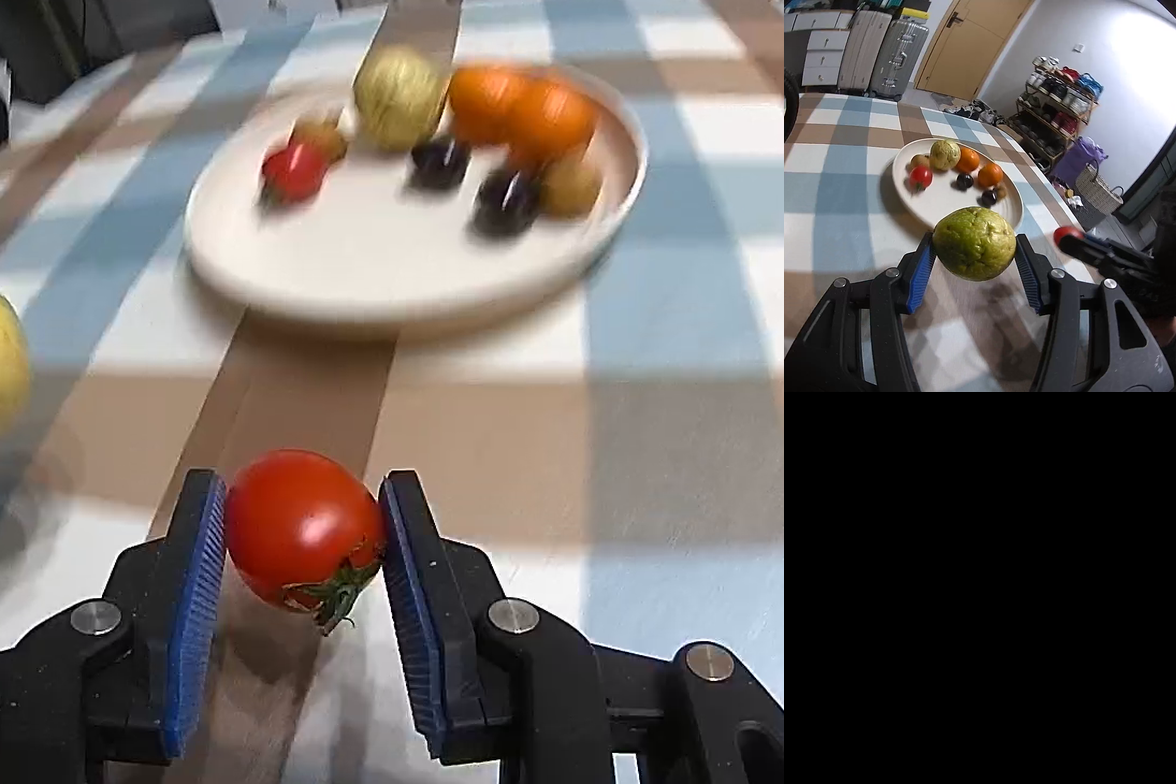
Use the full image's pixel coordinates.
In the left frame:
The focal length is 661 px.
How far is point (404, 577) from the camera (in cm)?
9.5
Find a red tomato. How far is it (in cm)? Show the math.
Position in the image: (304, 535)
Edge pixels: (257, 597), (345, 467)
Apparent size = sqrt((345 - 257)^2 + (597 - 467)^2) = 157 px
Real size ≈ 3.0 cm
Depth = focal length * real size / apparent size = 661 * 3.0 / 157 = 12.6 cm
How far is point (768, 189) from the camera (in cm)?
24.9
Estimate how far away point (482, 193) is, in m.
0.27
